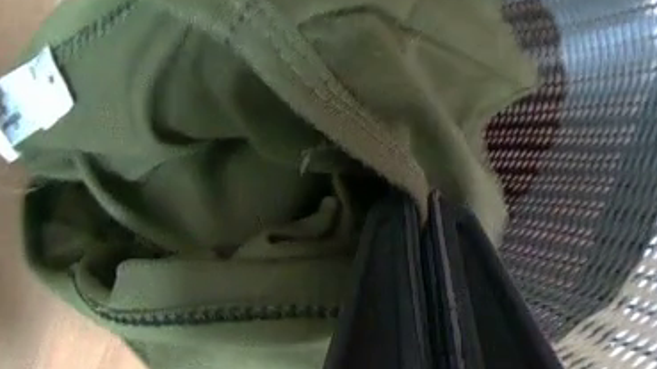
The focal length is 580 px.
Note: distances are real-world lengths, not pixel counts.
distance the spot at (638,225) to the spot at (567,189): 91 mm.
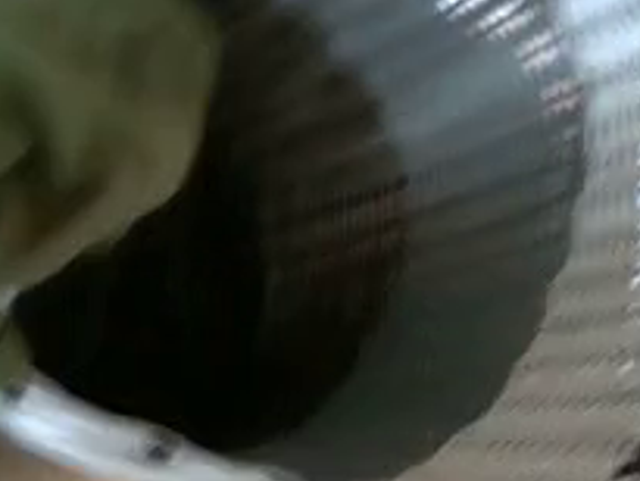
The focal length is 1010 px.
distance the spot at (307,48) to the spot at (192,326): 225 mm.
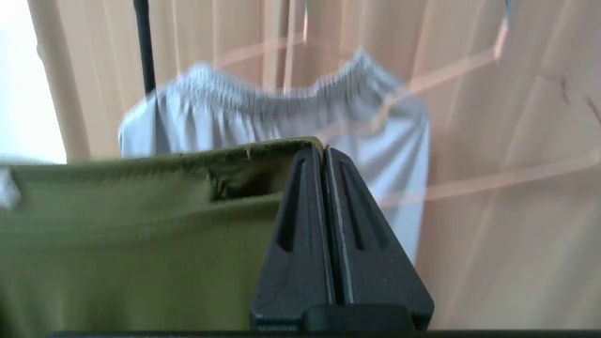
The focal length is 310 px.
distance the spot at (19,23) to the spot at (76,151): 444 mm.
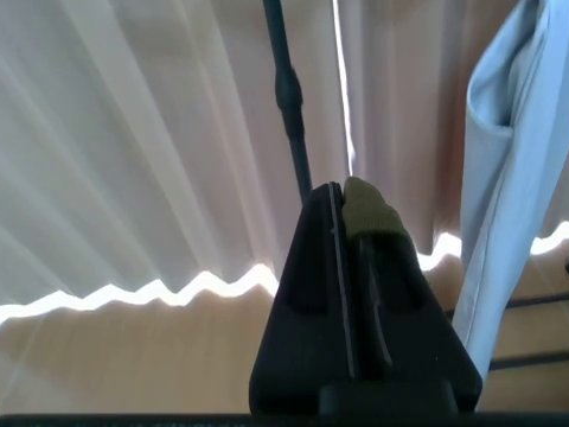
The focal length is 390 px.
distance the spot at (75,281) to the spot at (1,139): 511 mm.
